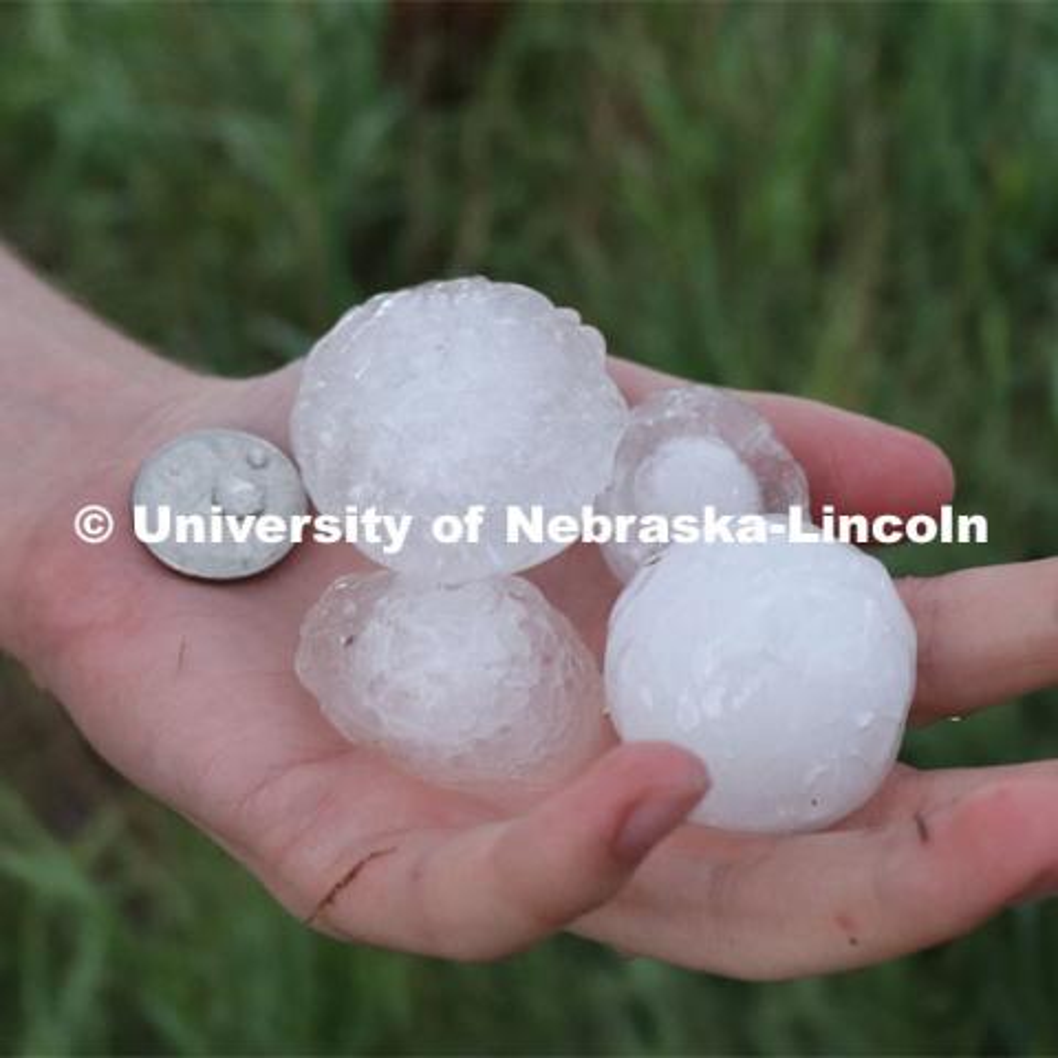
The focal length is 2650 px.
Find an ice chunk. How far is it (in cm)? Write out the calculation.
Location: (459, 419)
Opposite edges: (292, 428), (627, 411)
Span in the image = √((627 - 292)² + (428 - 411)²) = 335 px
True span ≈ 4.5 cm
Distance from the camera = focal length · true span / span in the image = 2650 · 4.5 / 335 = 35.6 cm
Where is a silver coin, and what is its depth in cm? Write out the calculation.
Location: (217, 501)
Opposite edges: (133, 510), (305, 497)
Span in the image = √((305 - 133)² + (510 - 497)²) = 172 px
True span ≈ 2.4 cm
Distance from the camera = focal length · true span / span in the image = 2650 · 2.4 / 172 = 37.0 cm
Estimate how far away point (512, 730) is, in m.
0.34
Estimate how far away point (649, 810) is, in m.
0.28
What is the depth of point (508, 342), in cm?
36.0
